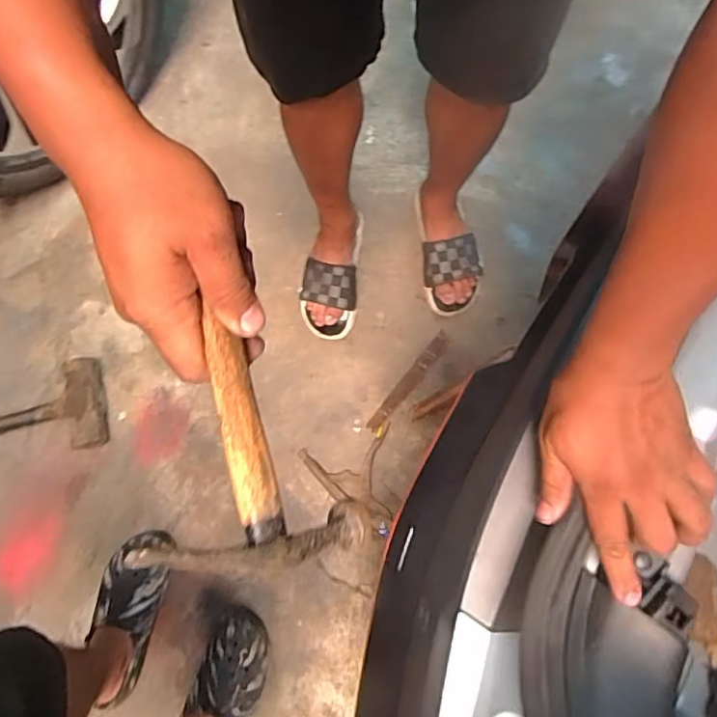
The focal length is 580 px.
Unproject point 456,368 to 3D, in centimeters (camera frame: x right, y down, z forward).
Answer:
(19.2, 1.2, 113.9)

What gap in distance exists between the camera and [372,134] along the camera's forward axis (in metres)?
1.212

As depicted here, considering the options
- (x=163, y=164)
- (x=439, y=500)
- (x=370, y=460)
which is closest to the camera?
(x=163, y=164)

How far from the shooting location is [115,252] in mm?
290

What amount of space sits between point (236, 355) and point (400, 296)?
0.872 m

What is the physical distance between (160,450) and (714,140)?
3.412 ft

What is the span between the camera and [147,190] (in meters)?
0.281

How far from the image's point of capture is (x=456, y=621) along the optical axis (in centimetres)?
49.6

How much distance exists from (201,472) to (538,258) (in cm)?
78.7

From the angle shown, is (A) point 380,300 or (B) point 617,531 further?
(A) point 380,300

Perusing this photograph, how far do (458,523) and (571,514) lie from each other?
13.0 cm

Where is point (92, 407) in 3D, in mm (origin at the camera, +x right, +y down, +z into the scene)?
(-501, 86, 1104)

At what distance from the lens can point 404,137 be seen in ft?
4.008

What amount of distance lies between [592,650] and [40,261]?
1205 millimetres

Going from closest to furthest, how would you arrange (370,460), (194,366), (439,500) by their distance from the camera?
(194,366)
(439,500)
(370,460)

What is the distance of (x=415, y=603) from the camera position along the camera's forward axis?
22.88 inches

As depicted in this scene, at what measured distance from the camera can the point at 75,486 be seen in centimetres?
111.4

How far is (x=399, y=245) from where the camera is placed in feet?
3.901

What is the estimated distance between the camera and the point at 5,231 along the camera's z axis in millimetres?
1203

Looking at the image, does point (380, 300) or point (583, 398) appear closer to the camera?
point (583, 398)

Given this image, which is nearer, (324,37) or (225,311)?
(225,311)

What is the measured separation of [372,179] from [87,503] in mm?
848

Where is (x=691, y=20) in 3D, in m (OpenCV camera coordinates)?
(0.727, -0.742, 1.222)
